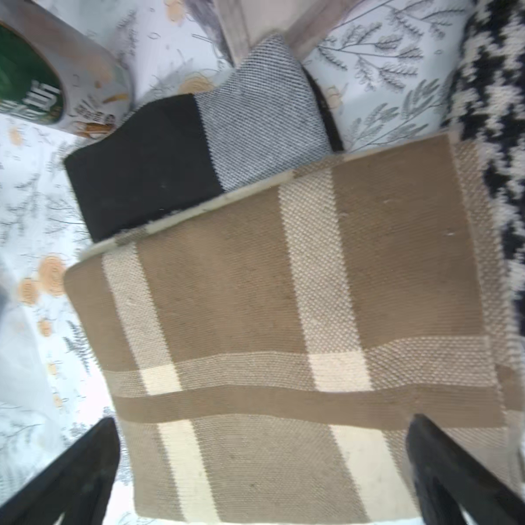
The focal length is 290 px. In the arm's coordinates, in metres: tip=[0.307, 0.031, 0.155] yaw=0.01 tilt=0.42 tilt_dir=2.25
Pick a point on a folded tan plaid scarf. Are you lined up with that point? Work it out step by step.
Folded tan plaid scarf: pixel (290, 317)
Where the gripper would land: (296, 338)
Gap right in the picture ~ -0.004 m
Gap up in the picture ~ 0.011 m
Picture right, in the arm's axes = (cos(yaw), sin(yaw)) = (cos(0.01), sin(0.01)) = (1.000, 0.010)
Picture up, in the arm's axes = (-sin(yaw), cos(yaw)) = (-0.010, 1.000)
Move = gap right * picture right + gap up * picture up = -0.004 * (1.000, 0.010) + 0.011 * (-0.010, 1.000) = (-0.004, 0.011) m
Target = tip + move = (0.307, 0.031) + (-0.004, 0.011) = (0.303, 0.042) m
Length of the move = sqrt((-0.004)**2 + 0.011**2) = 0.012 m
Lined up (within 0.02 m)? 0.012 < 0.02, so yes
